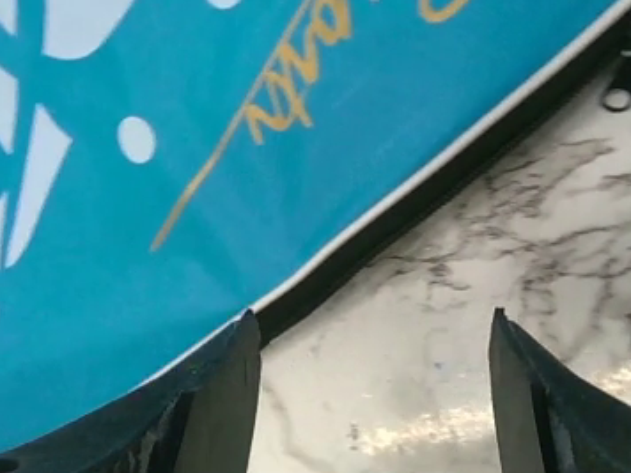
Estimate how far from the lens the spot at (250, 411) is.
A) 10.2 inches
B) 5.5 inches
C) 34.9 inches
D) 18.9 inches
B
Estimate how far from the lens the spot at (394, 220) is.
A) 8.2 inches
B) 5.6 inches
A
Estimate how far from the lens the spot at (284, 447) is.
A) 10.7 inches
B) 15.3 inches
A
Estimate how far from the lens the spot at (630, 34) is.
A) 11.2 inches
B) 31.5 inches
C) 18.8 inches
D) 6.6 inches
D
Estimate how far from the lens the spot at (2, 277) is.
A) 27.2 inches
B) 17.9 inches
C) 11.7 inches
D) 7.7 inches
C
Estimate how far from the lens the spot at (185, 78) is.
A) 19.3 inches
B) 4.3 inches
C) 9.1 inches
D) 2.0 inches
C
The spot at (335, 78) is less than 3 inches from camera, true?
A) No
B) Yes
A
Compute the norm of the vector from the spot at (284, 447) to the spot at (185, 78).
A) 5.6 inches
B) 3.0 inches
A
